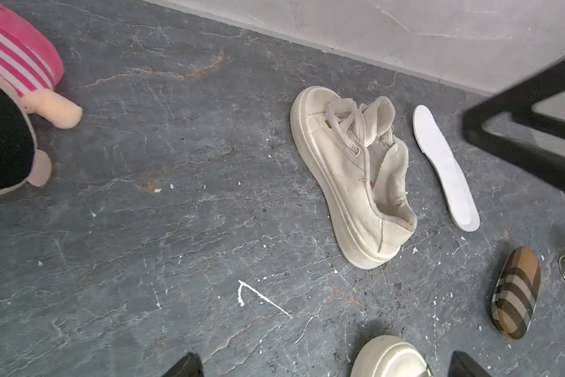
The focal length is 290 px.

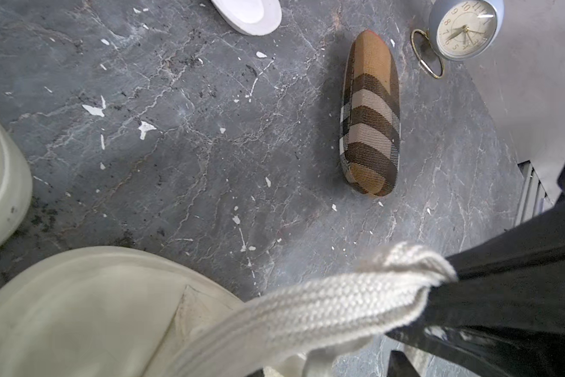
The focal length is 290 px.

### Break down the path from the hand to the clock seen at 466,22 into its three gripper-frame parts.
Right: 17.7 centimetres, up: 12.1 centimetres, forward: 35.8 centimetres.

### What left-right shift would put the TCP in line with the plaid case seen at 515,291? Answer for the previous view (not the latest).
Right: 28.4 centimetres.

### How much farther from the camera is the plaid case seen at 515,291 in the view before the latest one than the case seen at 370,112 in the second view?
18.6 centimetres.

